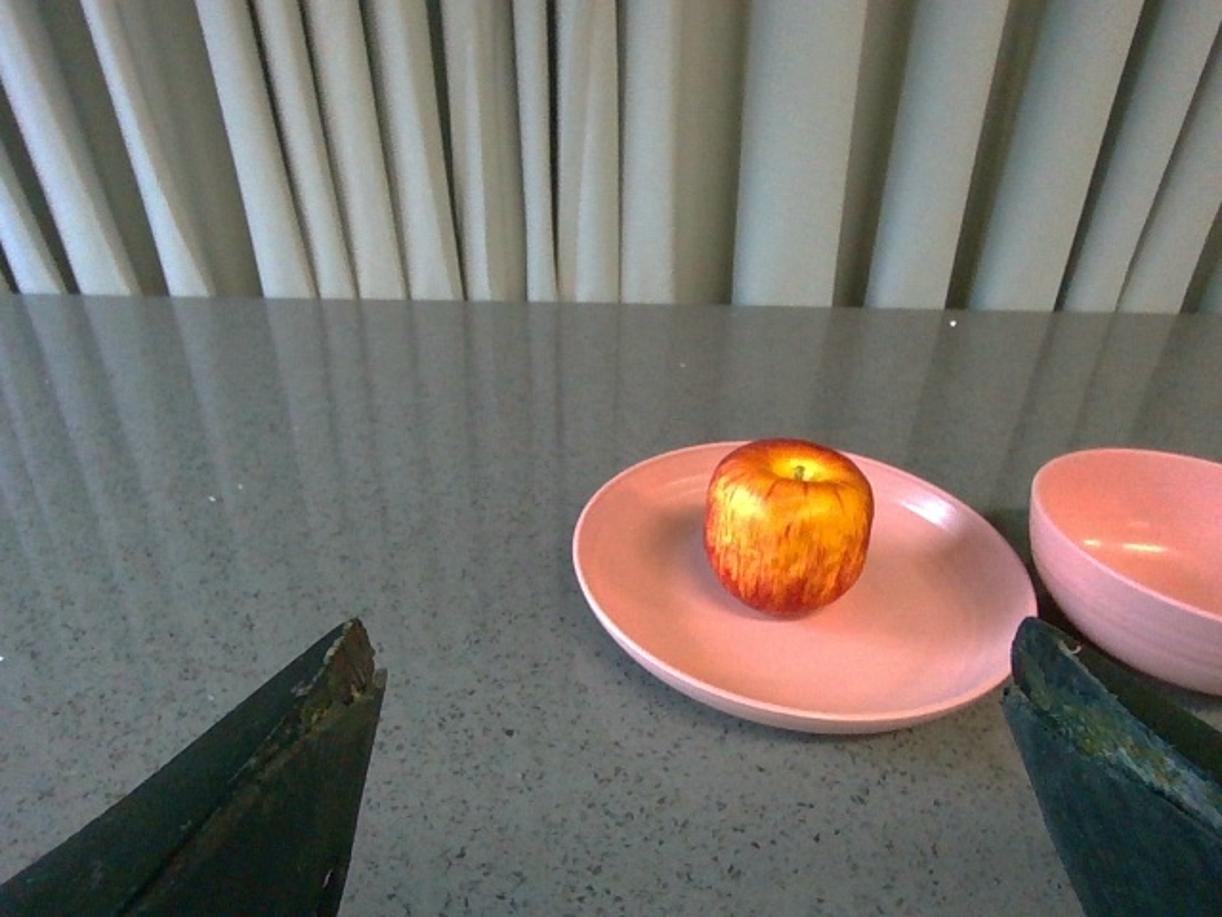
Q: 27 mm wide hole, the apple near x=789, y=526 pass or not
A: no
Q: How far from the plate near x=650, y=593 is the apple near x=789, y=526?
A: That's roughly 74 mm.
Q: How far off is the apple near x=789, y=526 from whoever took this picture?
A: I'd estimate 294 mm.
